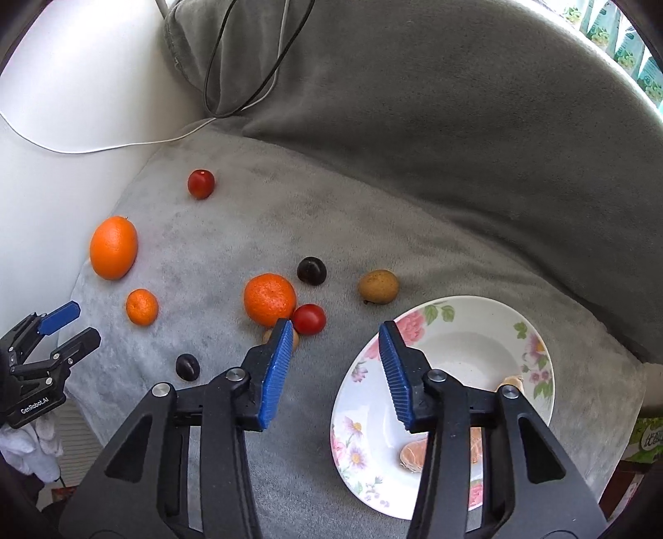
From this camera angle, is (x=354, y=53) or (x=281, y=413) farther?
(x=281, y=413)

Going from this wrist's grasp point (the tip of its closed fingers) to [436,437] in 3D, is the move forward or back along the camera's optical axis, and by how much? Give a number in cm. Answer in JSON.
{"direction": "back", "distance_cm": 8.0}

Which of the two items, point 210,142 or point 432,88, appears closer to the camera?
point 432,88

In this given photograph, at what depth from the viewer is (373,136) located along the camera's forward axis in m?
0.209

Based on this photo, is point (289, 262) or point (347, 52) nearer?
point (347, 52)

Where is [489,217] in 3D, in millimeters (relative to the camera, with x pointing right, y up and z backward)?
(147, 42, -206)

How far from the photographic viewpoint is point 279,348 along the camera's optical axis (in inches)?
3.62

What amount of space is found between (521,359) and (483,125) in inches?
6.99

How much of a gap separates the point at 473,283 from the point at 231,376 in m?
0.195

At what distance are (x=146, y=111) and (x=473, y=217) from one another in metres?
0.441

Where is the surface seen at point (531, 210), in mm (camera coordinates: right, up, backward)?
(166, 43, -164)

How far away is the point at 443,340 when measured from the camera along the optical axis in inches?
6.69

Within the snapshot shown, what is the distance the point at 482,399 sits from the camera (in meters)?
0.064

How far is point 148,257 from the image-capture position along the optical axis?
237 mm

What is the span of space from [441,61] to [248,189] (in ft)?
0.700

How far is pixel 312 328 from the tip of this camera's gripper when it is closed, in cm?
5.7

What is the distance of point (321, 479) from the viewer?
0.148 metres

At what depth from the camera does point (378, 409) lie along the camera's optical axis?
15.9 centimetres

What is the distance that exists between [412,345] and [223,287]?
16.6cm

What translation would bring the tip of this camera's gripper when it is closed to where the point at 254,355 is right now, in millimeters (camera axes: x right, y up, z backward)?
(-30, 2, 42)

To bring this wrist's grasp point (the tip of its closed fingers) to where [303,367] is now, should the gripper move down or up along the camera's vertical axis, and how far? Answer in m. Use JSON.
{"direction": "down", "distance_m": 0.046}

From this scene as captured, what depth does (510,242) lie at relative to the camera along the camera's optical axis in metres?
0.205

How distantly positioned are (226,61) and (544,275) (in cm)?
41.2

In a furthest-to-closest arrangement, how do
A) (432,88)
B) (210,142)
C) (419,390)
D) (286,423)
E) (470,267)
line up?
(210,142)
(470,267)
(286,423)
(432,88)
(419,390)

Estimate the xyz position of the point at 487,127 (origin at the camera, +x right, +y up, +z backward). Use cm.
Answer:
(10.7, 9.3, -13.5)

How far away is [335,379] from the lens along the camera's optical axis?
181mm

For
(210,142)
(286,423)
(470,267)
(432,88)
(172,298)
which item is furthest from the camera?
(210,142)
